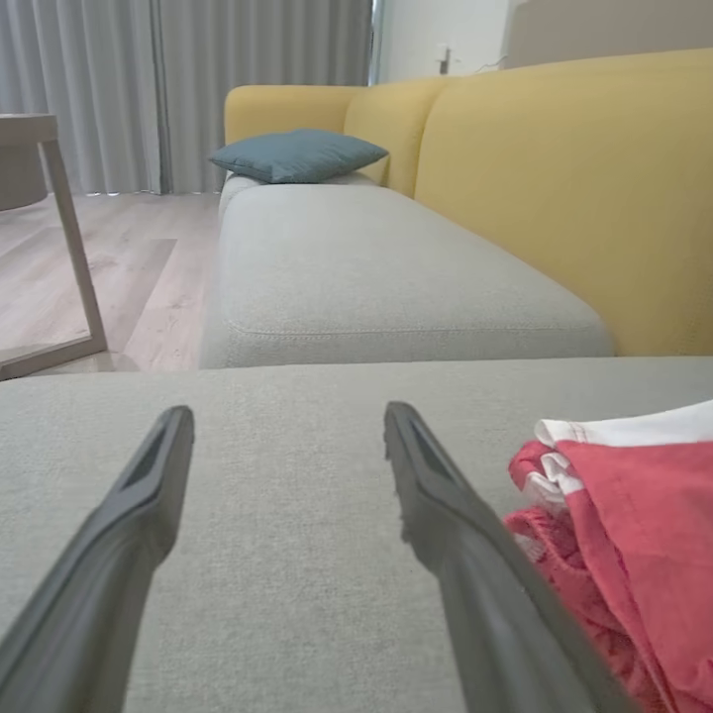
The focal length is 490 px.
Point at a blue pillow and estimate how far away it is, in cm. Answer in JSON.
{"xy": [309, 154], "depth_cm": 159.8}
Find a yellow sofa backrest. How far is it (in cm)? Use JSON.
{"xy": [692, 179], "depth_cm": 57.1}
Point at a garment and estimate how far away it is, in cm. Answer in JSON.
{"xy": [683, 553], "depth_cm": 17.7}
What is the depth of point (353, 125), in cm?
231.3
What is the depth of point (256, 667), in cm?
20.1
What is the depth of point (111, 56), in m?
3.115
